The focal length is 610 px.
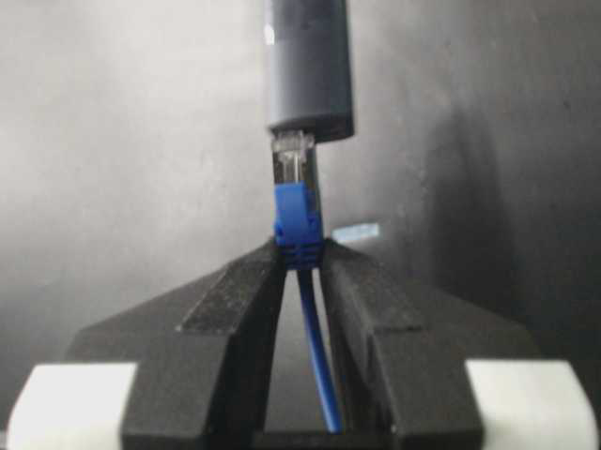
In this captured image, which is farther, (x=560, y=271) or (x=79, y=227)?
(x=79, y=227)

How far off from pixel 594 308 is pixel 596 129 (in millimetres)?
72

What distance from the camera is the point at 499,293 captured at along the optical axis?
0.21m

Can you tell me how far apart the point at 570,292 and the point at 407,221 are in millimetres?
62

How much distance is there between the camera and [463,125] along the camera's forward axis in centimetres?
24.3

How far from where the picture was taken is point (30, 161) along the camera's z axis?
11.24 inches

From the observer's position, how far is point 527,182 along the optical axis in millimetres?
230

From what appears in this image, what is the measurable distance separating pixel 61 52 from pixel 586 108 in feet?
0.81

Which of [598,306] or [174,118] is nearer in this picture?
[598,306]

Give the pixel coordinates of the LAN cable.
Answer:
(299,220)

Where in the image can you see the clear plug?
(293, 162)

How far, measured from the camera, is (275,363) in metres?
0.22

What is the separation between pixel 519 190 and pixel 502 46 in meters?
0.07

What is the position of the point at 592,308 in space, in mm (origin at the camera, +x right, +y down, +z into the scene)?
(99, 25, 204)

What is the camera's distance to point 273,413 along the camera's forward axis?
210 mm

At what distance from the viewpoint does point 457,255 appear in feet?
0.73

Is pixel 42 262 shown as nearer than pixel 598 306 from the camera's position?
No

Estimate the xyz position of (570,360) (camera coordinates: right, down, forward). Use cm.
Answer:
(8.9, 4.1, 19.8)

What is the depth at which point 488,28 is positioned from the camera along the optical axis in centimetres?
25.5
